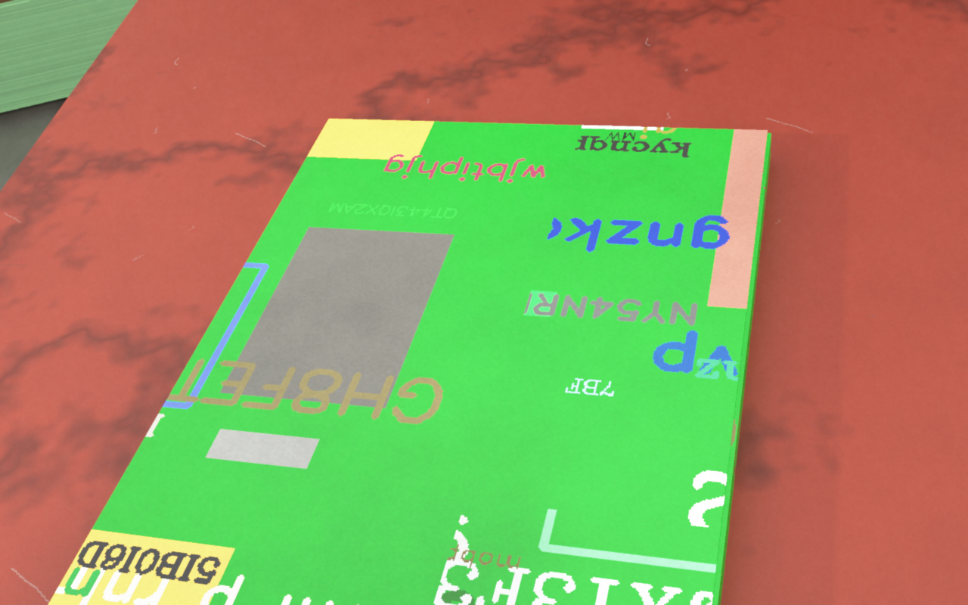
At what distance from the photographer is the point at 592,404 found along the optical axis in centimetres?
25.6

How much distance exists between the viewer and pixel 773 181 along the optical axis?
0.32 meters

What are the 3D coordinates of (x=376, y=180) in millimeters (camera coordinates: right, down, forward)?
(-30, -34, 329)

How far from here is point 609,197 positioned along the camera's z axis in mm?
310

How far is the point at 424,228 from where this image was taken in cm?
31.0

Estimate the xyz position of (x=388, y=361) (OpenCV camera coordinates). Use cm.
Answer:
(-2.2, 1.4, 27.5)

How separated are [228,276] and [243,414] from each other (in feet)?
0.21

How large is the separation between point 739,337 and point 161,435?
0.13 m

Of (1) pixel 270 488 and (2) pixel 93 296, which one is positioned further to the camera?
(2) pixel 93 296

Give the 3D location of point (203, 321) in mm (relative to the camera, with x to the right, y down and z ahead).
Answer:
(-74, 5, 309)

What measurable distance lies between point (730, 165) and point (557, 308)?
0.07 meters

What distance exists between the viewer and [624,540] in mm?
229

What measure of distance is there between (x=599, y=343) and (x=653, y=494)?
4.5cm

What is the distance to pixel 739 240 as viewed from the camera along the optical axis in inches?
11.41

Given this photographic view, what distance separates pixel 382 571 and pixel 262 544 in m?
0.03

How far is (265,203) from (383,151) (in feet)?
0.13

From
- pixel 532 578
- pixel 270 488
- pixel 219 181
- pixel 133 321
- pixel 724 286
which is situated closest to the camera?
pixel 532 578

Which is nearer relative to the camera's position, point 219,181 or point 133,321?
point 133,321

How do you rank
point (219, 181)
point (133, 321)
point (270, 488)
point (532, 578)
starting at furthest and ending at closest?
1. point (219, 181)
2. point (133, 321)
3. point (270, 488)
4. point (532, 578)

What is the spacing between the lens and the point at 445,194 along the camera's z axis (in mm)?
320

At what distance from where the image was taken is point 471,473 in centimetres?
24.7

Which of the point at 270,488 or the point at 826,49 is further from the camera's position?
the point at 826,49

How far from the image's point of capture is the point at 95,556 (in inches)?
9.59
